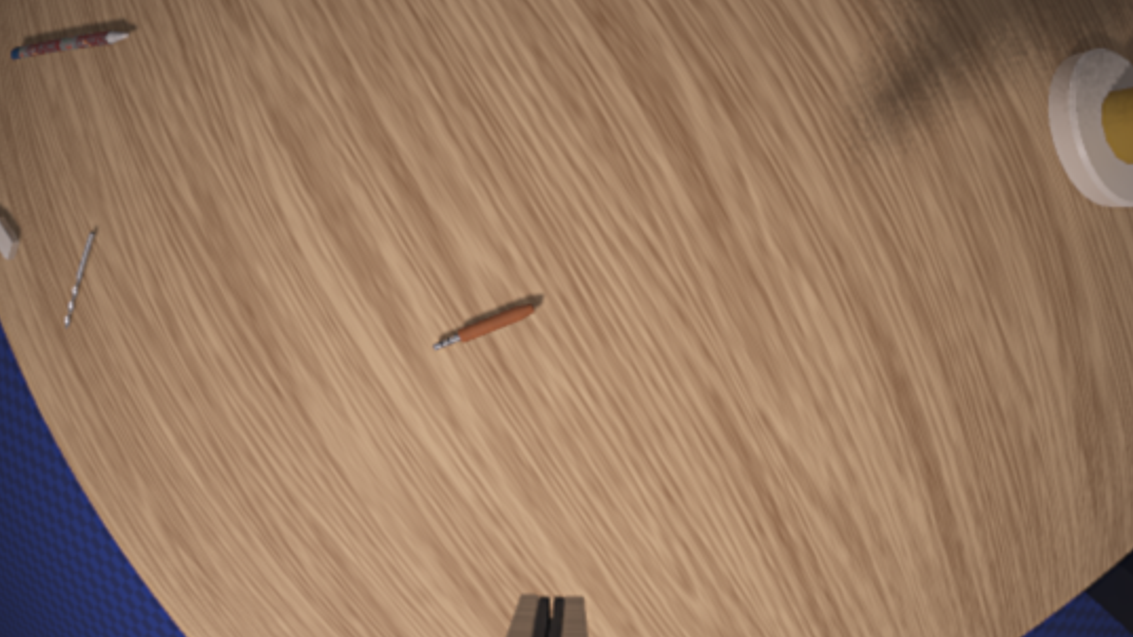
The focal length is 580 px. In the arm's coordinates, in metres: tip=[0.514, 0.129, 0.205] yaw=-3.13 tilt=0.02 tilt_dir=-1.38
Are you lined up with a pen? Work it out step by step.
Pen: at (68, 43)
Spot straight below the gripper: (580, 427)
Error right in the image ~ -0.317 m
Error up in the image ~ 0.233 m
Image right, in the arm's axes = (cos(yaw), sin(yaw)) = (cos(-3.13), sin(-3.13)) = (-1.000, -0.012)
Image up, in the arm's axes = (-sin(yaw), cos(yaw)) = (0.012, -1.000)
Move = error right * image right + error up * image up = -0.317 * (-1.000, -0.012) + 0.233 * (0.012, -1.000) = (0.320, -0.229) m
Target = tip + move = (0.514, 0.129) + (0.320, -0.229) = (0.834, -0.100) m
Distance to move = sqrt(0.320**2 + (-0.229)**2) = 0.393 m
Lined up (within 0.02 m)? 0.393 >= 0.02, so no
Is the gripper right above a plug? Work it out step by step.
Plug: at (488, 325)
Spot straight below the gripper: (580, 427)
Error right in the image ~ -0.040 m
Error up in the image ~ 0.047 m
Image right, in the arm's axes = (cos(yaw), sin(yaw)) = (cos(-3.13), sin(-3.13)) = (-1.000, -0.012)
Image up, in the arm's axes = (-sin(yaw), cos(yaw)) = (0.012, -1.000)
Move = error right * image right + error up * image up = -0.040 * (-1.000, -0.012) + 0.047 * (0.012, -1.000) = (0.041, -0.047) m
Target = tip + move = (0.514, 0.129) + (0.041, -0.047) = (0.555, 0.082) m
Distance to move = sqrt(0.041**2 + (-0.047)**2) = 0.062 m
Lined up (within 0.02 m)? 0.062 >= 0.02, so no
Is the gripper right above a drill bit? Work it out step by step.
Drill bit: at (79, 275)
Spot straight below the gripper: (580, 427)
Error right in the image ~ -0.302 m
Error up in the image ~ 0.086 m
Image right, in the arm's axes = (cos(yaw), sin(yaw)) = (cos(-3.13), sin(-3.13)) = (-1.000, -0.012)
Image up, in the arm's axes = (-sin(yaw), cos(yaw)) = (0.012, -1.000)
Move = error right * image right + error up * image up = -0.302 * (-1.000, -0.012) + 0.086 * (0.012, -1.000) = (0.303, -0.082) m
Target = tip + move = (0.514, 0.129) + (0.303, -0.082) = (0.817, 0.047) m
Distance to move = sqrt(0.303**2 + (-0.082)**2) = 0.314 m
Lined up (within 0.02 m)? 0.314 >= 0.02, so no
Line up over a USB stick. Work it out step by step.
USB stick: at (3, 235)
Spot straight below the gripper: (580, 427)
Error right in the image ~ -0.392 m
Error up in the image ~ 0.122 m
Image right, in the arm's axes = (cos(yaw), sin(yaw)) = (cos(-3.13), sin(-3.13)) = (-1.000, -0.012)
Image up, in the arm's axes = (-sin(yaw), cos(yaw)) = (0.012, -1.000)
Move = error right * image right + error up * image up = -0.392 * (-1.000, -0.012) + 0.122 * (0.012, -1.000) = (0.393, -0.117) m
Target = tip + move = (0.514, 0.129) + (0.393, -0.117) = (0.907, 0.012) m
Distance to move = sqrt(0.393**2 + (-0.117)**2) = 0.410 m
Lined up before the move (within 0.02 m)? 0.410 >= 0.02, so no
